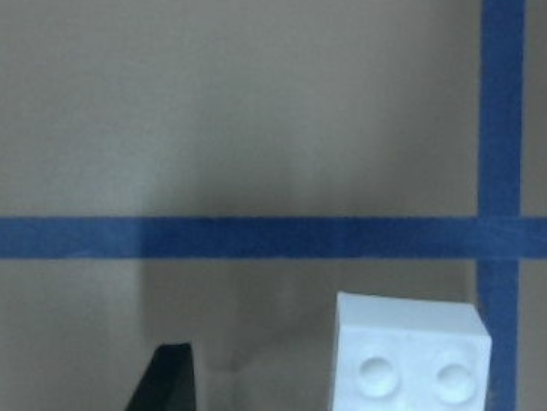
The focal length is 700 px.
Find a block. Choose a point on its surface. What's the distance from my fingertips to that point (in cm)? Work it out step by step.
Where the fingertips would meet: pixel (381, 363), depth ~ 16.0 cm
Block: pixel (411, 359), depth ~ 14.3 cm
Ahead = object depth - fingertip depth = 14.3 - 16.0 = -1.7 cm
Right of the fingertips ~ 0.5 cm
Down from the fingertips ~ -0.7 cm
Total distance = sqrt(ahead**2 + right**2 + down**2) = sqrt((-1.7)**2 + 0.5**2 + (-0.7)**2) = 1.9 cm
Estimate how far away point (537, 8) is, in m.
0.16
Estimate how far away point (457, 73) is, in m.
0.16
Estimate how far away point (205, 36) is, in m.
0.16
